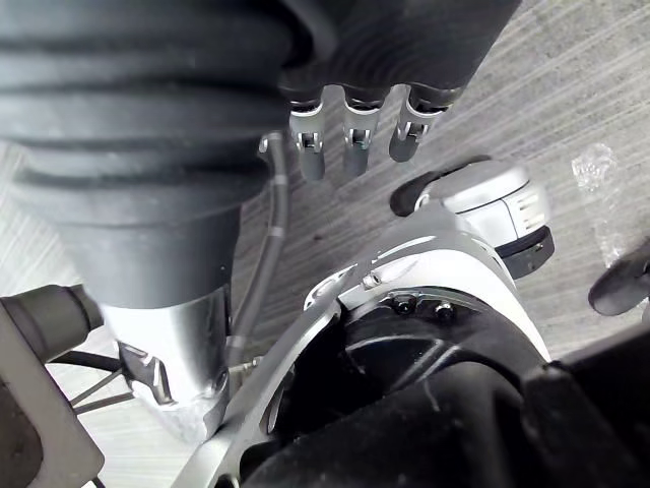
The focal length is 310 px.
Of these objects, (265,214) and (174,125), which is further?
(265,214)

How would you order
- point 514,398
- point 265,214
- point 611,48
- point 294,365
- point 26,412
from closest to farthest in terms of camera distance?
point 514,398 < point 294,365 < point 26,412 < point 611,48 < point 265,214

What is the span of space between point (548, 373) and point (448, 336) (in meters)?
0.08

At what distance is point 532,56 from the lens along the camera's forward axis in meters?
0.47

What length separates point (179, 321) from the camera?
0.06 m

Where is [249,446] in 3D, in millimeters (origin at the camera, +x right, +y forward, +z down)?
(-21, 96, 60)

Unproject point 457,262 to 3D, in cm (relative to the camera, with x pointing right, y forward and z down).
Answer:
(7.8, 16.8, 0.4)

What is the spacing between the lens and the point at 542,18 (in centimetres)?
45.4

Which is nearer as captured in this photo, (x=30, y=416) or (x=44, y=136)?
(x=44, y=136)

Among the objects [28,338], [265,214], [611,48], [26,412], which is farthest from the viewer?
[265,214]

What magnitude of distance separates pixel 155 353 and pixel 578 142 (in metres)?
0.65

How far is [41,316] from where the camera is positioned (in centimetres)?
33.9

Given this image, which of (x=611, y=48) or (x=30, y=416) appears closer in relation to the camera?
(x=30, y=416)

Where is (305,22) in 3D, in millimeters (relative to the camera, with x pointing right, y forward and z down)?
(-2, 61, -46)

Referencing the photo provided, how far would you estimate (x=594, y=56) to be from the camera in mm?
442

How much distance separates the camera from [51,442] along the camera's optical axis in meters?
0.23

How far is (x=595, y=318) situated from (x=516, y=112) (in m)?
0.40

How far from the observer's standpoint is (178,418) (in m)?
0.07

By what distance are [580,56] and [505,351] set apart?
568 millimetres

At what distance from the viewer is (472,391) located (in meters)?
0.06

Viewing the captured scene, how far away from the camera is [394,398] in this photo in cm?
6.8

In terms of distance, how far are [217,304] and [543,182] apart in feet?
2.05
